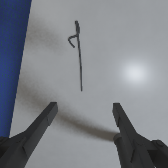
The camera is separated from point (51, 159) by 58.6 cm.
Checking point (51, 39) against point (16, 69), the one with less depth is point (51, 39).
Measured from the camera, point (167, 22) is 26.1 cm away.
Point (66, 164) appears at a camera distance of 59.7 cm.
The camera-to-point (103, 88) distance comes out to 36.8 cm.
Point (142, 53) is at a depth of 30.2 cm.
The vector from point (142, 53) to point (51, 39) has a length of 32.3 cm.
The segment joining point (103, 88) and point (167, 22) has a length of 29.9 cm.
